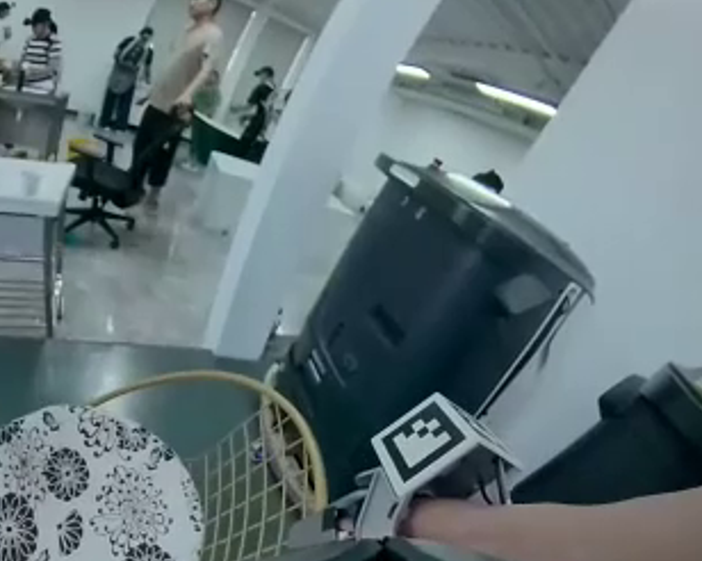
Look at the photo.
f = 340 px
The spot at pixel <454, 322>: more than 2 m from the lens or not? No.
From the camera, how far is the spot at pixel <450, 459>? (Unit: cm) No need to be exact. 19 cm.
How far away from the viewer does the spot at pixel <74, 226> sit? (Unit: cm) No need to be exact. 221 cm.
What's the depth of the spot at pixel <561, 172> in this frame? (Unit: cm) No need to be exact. 133 cm.
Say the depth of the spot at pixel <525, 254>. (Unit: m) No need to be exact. 0.67 m.
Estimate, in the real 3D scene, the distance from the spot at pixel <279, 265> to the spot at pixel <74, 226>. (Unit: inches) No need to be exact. 76 in.
